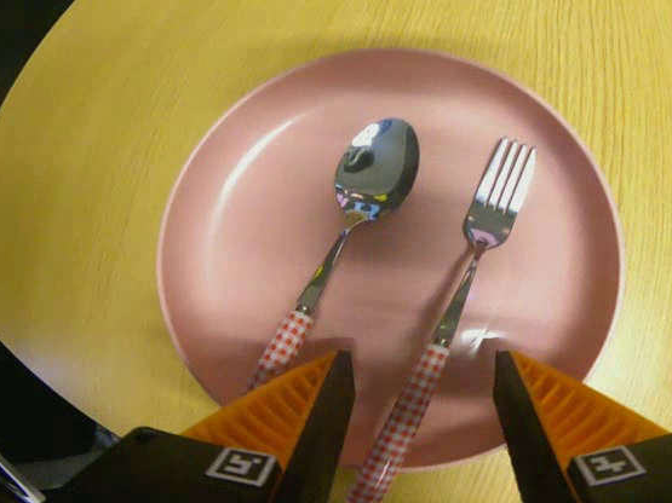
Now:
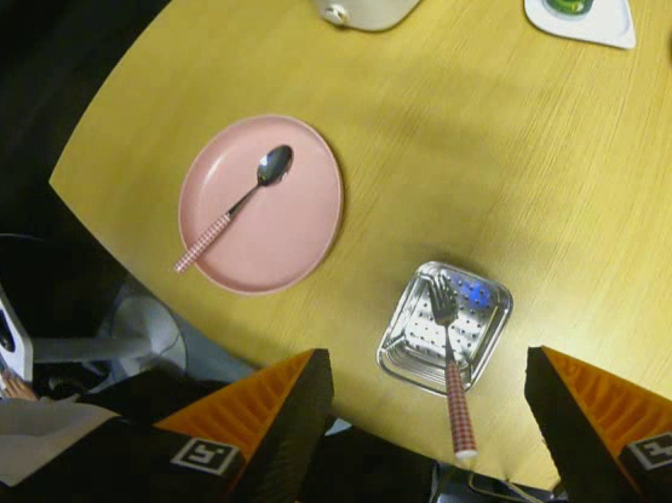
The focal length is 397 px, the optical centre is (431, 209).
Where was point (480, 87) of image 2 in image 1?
[664, 10]
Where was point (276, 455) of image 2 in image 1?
on the gripper
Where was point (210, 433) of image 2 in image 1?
on the gripper
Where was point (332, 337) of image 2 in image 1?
hidden
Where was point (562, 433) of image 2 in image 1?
on the gripper
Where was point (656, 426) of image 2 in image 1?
on the gripper
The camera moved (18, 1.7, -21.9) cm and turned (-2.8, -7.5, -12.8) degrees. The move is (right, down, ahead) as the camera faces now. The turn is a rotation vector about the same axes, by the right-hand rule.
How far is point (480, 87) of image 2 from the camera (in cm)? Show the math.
Same point in image 1: (664, 10)
Lens distortion: too large to triangulate
Depth ≈ 40.4 cm
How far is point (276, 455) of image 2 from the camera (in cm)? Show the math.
Same point in image 1: it moves with the camera, so can't triangulate
Depth ≈ 7.5 cm
